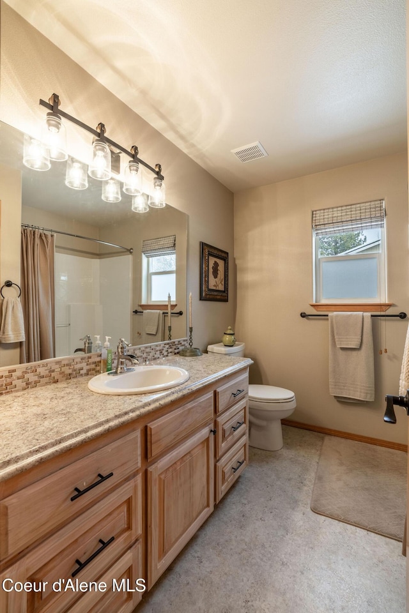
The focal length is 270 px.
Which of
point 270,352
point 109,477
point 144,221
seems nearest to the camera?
point 109,477

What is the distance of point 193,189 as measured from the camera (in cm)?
239

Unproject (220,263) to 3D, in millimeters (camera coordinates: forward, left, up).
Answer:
(2771, -162, 448)

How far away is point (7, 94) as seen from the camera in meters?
1.15

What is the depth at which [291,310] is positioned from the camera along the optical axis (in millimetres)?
2793

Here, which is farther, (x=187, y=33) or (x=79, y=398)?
(x=187, y=33)

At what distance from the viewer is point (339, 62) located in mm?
1462

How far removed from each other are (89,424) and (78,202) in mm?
1165

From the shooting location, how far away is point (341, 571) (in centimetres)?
127

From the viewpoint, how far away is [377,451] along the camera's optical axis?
2305 millimetres

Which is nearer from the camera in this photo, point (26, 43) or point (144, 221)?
point (26, 43)

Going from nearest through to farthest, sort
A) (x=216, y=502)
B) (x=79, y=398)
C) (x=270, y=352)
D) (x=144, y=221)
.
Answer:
1. (x=79, y=398)
2. (x=216, y=502)
3. (x=144, y=221)
4. (x=270, y=352)

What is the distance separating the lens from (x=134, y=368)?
1521 millimetres

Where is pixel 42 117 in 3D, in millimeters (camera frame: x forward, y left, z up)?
(1274, 773, 901)

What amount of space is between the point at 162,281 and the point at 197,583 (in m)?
1.69

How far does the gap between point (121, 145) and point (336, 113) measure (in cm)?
147

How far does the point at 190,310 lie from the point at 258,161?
4.93ft

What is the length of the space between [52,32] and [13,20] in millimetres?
163

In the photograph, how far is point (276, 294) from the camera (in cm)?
287

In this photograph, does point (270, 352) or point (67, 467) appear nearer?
point (67, 467)

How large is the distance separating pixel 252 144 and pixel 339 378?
2.19m

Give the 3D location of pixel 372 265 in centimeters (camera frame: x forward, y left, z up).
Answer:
(249, -157, 38)

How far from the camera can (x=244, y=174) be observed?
268 cm
